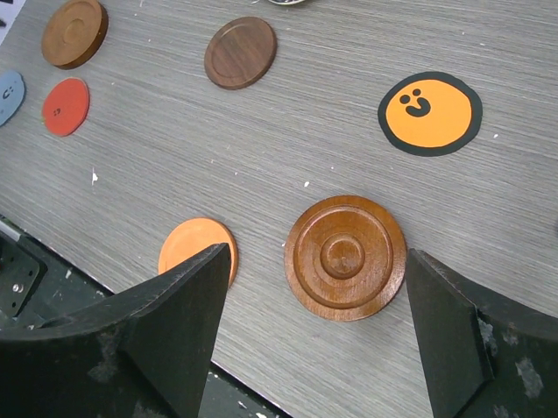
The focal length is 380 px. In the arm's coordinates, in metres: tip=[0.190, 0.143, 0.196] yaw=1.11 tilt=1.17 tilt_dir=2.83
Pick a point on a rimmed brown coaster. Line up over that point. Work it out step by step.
Rimmed brown coaster: pixel (346, 249)
Spot straight below the gripper: (387, 286)
Error right in the image ~ -0.035 m
Error up in the image ~ 0.033 m
Image right, in the arm's axes = (cos(yaw), sin(yaw)) = (cos(1.11), sin(1.11)) = (0.445, 0.896)
Image up, in the arm's axes = (-sin(yaw), cos(yaw)) = (-0.896, 0.445)
Move = error right * image right + error up * image up = -0.035 * (0.445, 0.896) + 0.033 * (-0.896, 0.445) = (-0.045, -0.017) m
Goal = tip + move = (0.190, 0.143) + (-0.045, -0.017) = (0.145, 0.126) m
Length of the move = sqrt((-0.045)**2 + (-0.017)**2) = 0.048 m
Lined up before the move (within 0.02 m)? 0.048 >= 0.02, so no
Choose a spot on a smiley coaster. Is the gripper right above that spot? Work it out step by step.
Smiley coaster: pixel (432, 105)
Spot straight below the gripper: (387, 286)
Error right in the image ~ 0.047 m
Error up in the image ~ 0.160 m
Image right, in the arm's axes = (cos(yaw), sin(yaw)) = (cos(1.11), sin(1.11)) = (0.445, 0.896)
Image up, in the arm's axes = (-sin(yaw), cos(yaw)) = (-0.896, 0.445)
Move = error right * image right + error up * image up = 0.047 * (0.445, 0.896) + 0.160 * (-0.896, 0.445) = (-0.122, 0.113) m
Goal = tip + move = (0.190, 0.143) + (-0.122, 0.113) = (0.068, 0.256) m
Length of the move = sqrt((-0.122)**2 + 0.113**2) = 0.166 m
Lined up (within 0.02 m)? 0.166 >= 0.02, so no
